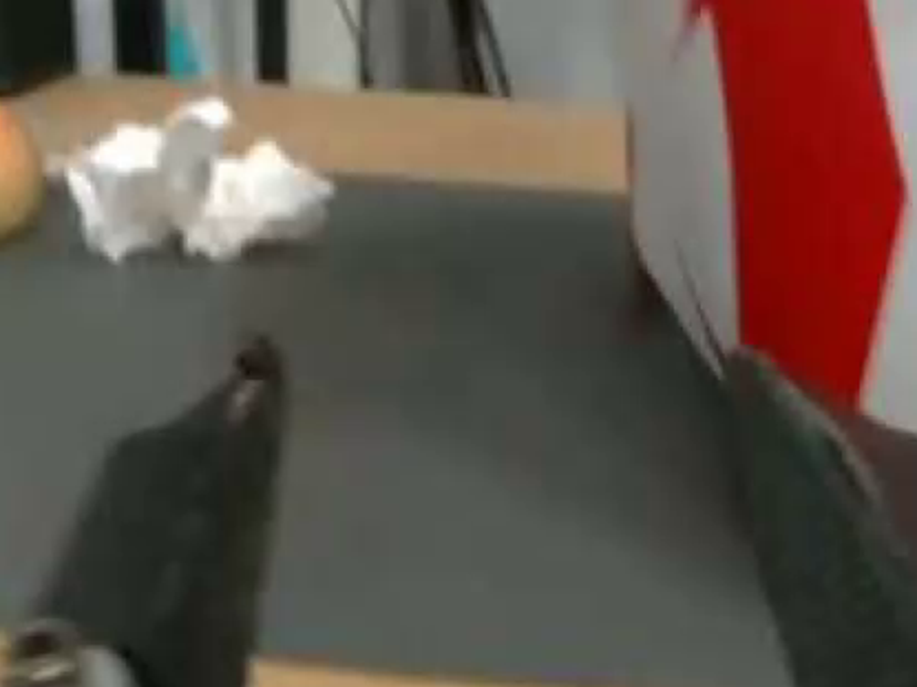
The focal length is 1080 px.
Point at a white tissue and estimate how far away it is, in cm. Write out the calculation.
Pixel: (151, 186)
Edges: (79, 222), (291, 157)
Size in the image = sqrt((291 - 79)^2 + (222 - 157)^2) = 222 px
Real size ≈ 9.4 cm
Distance = focal length * real size / size in the image = 1080 * 9.4 / 222 = 45.7 cm
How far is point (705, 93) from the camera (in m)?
0.292
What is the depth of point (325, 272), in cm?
47.5
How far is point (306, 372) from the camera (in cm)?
38.6
